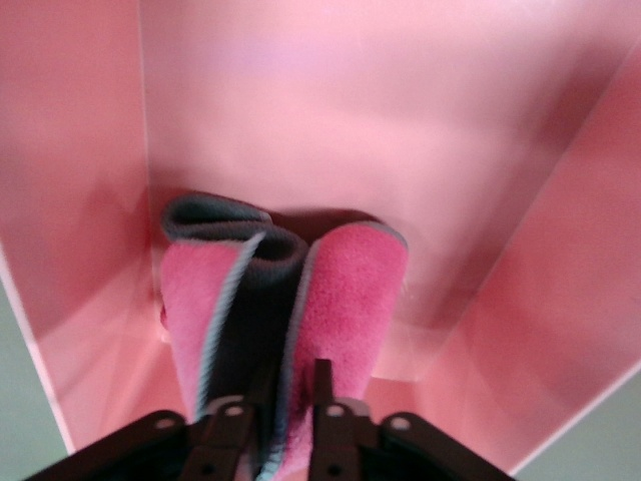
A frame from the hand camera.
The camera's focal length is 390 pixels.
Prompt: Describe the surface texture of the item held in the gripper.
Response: soft and fuzzy

Prompt: Please tell me the depth of the cloth seen at column 341, row 301 as seen from the camera. (in inches) Answer in a sentence.
Response: I'd estimate 6.8 inches.

Prompt: Give me the depth of the spot at pixel column 470, row 53. (in inches) Tell me briefly.
Response: About 6.9 inches.

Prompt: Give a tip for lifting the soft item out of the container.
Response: Pinch it firmly through its folded layers and lift it straight out so it doesn't catch on the walls.

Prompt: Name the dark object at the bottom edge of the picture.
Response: a black robot gripper

